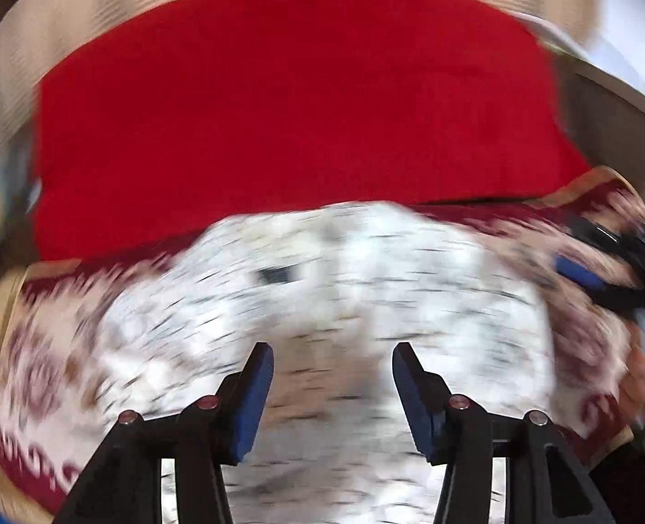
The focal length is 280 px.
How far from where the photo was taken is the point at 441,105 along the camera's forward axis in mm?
437

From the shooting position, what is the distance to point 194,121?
39.9cm

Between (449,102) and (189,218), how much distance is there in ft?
1.71

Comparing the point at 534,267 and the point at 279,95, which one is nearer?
the point at 534,267

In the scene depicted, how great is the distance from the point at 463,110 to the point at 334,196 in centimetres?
31.8

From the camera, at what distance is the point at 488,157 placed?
46.0 cm

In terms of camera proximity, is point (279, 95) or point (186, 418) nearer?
point (186, 418)

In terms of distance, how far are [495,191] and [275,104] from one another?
448mm

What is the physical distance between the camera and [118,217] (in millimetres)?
421

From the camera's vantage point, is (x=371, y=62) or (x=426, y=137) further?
(x=426, y=137)

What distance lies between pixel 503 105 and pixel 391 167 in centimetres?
32.1

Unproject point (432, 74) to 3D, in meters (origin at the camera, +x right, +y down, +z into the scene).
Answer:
(0.205, -0.361, 0.415)

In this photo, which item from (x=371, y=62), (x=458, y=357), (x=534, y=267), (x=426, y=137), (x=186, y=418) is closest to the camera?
(x=186, y=418)

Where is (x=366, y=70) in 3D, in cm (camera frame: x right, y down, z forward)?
(7.3, -33.2, 39.9)

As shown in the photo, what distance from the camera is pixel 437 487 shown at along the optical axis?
0.493 feet

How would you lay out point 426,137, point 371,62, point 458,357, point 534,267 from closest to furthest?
1. point 458,357
2. point 534,267
3. point 371,62
4. point 426,137

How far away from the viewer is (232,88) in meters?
0.38

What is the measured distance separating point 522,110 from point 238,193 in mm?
639

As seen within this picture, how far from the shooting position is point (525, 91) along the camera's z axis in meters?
0.44

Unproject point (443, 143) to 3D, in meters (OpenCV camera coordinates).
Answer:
(0.222, -0.224, 0.453)

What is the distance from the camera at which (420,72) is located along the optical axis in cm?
41.0

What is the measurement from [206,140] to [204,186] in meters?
0.08

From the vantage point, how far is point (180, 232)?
42.7 centimetres
